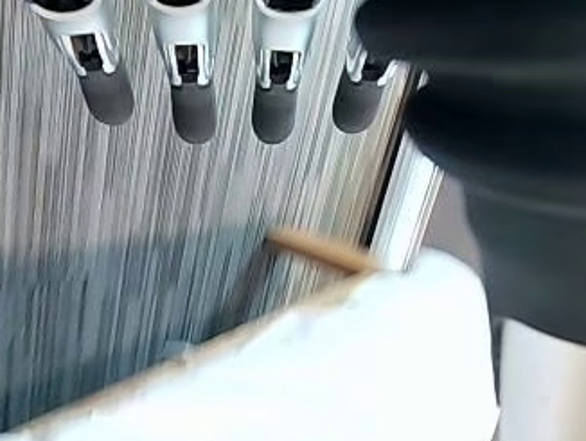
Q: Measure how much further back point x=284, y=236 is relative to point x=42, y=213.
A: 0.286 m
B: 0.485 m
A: B
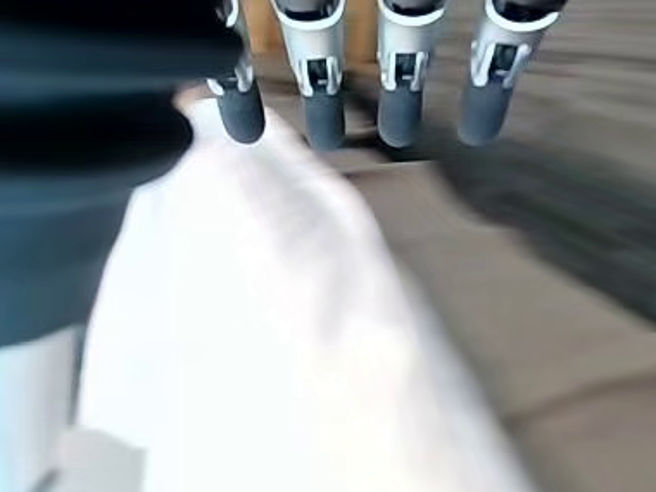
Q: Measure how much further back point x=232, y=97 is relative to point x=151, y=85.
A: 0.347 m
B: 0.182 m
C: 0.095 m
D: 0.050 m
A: C
